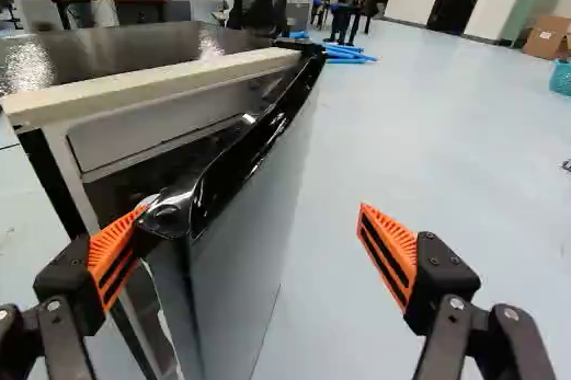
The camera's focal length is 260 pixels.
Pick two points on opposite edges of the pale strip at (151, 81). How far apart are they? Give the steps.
Real size ≈ 38.4 cm
Edges: (7, 115), (286, 51)
Size in pixels = √((286 - 7)² + (115 - 51)²) = 286 px
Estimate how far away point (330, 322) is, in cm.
80.6
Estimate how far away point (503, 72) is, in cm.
352.9
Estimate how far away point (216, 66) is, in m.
0.359
